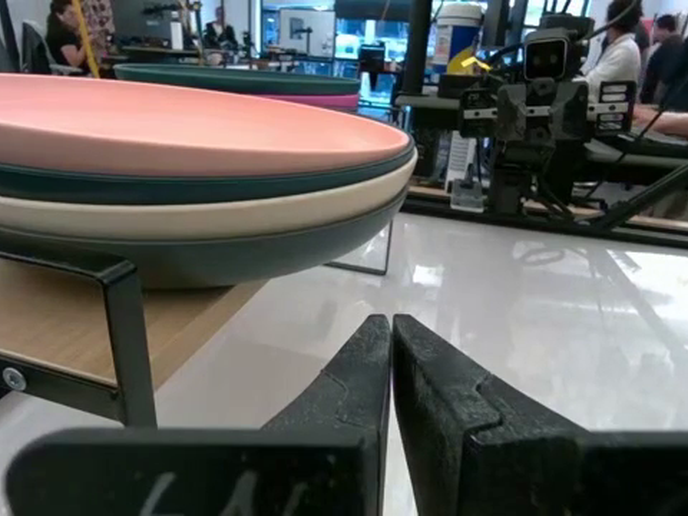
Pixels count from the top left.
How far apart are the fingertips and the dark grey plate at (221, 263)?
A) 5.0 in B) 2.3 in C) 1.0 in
B
